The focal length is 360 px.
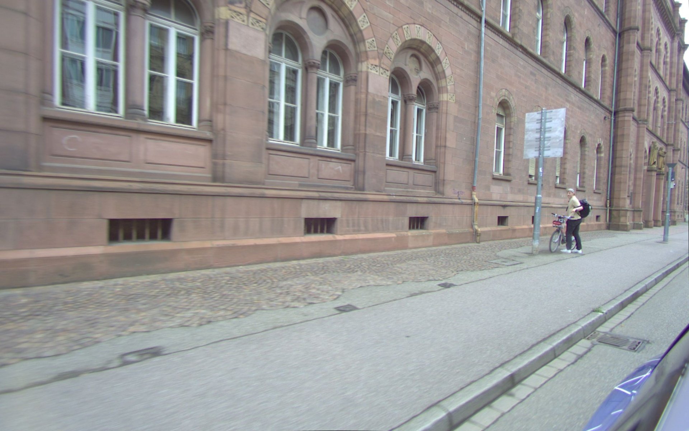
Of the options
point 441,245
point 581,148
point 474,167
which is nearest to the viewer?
point 441,245

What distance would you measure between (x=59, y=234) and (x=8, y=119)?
1516 mm

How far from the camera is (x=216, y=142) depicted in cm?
642

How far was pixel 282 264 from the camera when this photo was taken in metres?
6.68

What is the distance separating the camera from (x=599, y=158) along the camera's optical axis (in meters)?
22.0

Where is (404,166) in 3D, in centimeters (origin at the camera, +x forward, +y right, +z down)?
(1005, 183, -122)

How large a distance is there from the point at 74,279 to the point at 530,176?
53.9 ft

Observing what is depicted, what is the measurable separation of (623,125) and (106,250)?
2762 centimetres

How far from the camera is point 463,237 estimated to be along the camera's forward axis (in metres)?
11.4

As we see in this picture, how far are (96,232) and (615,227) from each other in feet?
88.2

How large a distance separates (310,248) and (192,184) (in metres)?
2.67

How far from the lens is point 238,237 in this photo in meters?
6.56

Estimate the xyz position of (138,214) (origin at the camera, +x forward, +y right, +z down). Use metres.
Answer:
(5.47, -3.10, 0.05)

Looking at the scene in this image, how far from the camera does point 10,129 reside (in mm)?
4585

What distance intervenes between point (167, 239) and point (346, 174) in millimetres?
4253

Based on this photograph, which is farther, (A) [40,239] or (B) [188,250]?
(B) [188,250]

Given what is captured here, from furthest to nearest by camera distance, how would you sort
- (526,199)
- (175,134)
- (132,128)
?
(526,199)
(175,134)
(132,128)

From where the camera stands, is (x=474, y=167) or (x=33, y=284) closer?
(x=33, y=284)

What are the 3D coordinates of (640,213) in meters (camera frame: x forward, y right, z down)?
(24.72, 20.84, 0.17)

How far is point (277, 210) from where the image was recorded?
23.1 feet

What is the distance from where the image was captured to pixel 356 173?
28.7 feet

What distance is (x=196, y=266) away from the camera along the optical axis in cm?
598
